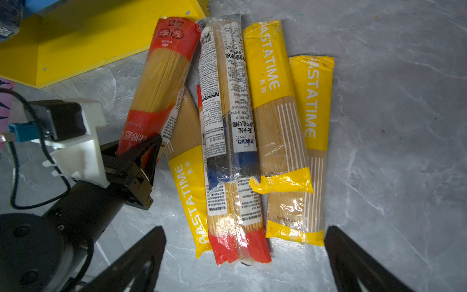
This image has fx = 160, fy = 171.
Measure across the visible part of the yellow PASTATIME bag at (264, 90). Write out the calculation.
Physical span ≈ 26.0 cm
Edge pixels: (253, 24), (282, 191)
Span in the image = √((282 − 253)² + (191 − 24)²) = 169 px
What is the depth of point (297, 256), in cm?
24.9
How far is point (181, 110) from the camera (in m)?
0.304
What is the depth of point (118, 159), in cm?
20.7
